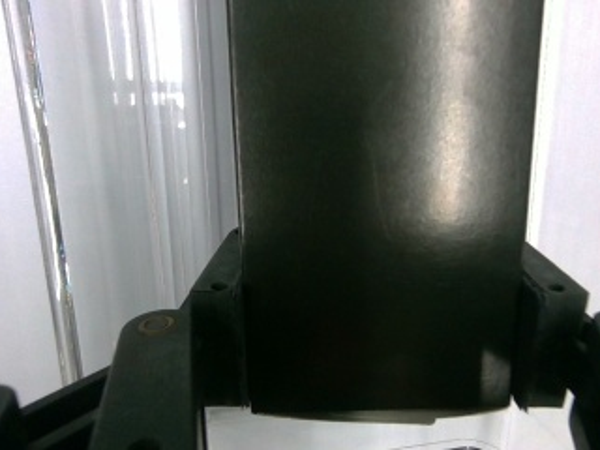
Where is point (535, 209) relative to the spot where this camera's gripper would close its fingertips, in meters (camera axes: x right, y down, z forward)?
(0.084, -0.013, 0.058)

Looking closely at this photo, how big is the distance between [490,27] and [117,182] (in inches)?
5.12

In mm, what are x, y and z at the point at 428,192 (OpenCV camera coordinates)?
(24, -6, 75)

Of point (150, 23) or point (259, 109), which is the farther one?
point (150, 23)

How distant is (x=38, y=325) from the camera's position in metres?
0.159

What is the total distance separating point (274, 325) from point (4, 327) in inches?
5.06

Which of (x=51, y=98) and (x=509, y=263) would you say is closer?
(x=509, y=263)

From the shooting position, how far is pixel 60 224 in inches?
6.00

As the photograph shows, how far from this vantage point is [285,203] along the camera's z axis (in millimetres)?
77

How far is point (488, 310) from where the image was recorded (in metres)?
0.079

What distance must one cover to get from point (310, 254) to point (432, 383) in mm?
37

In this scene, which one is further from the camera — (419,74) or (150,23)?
(150,23)

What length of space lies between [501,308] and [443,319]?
1.2cm

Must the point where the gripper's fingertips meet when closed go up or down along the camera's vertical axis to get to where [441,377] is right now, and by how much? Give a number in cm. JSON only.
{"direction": "down", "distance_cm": 2.5}

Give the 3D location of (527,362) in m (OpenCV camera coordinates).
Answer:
(0.044, 0.027, 0.075)

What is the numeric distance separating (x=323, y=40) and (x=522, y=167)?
43 millimetres

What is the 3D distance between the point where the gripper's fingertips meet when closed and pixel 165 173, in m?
0.082

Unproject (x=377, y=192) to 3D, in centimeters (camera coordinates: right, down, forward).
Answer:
(1.5, -0.6, 7.6)

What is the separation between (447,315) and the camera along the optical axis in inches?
3.12

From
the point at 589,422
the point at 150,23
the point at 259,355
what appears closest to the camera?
the point at 589,422

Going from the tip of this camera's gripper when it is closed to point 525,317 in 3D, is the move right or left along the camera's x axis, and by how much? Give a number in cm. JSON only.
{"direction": "right", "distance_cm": 2.6}

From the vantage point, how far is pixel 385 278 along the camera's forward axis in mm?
79

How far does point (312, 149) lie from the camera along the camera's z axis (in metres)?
0.075

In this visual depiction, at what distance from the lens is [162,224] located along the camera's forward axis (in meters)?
0.156

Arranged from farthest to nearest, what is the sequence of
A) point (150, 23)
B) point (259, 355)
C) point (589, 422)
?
point (150, 23), point (259, 355), point (589, 422)

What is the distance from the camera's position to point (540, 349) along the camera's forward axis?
7.3 centimetres
